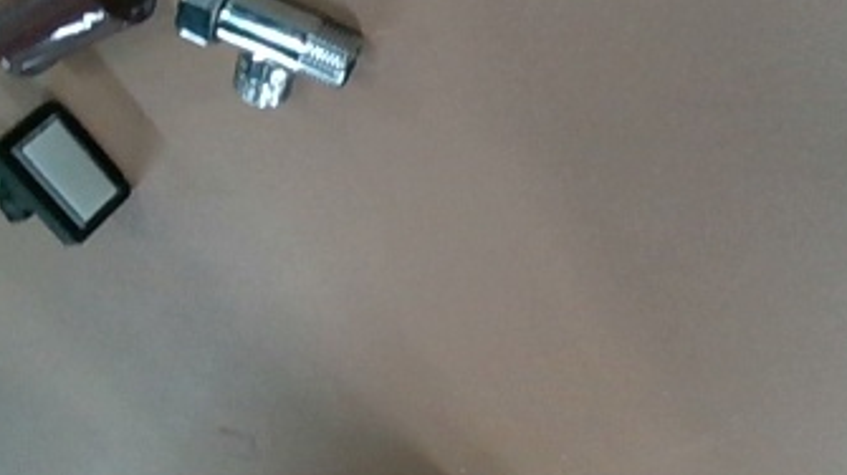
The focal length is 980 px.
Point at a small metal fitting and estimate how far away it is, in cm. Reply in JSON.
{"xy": [284, 39], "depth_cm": 31.9}
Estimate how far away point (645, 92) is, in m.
0.316
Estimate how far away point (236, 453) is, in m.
0.521
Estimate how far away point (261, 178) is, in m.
0.387
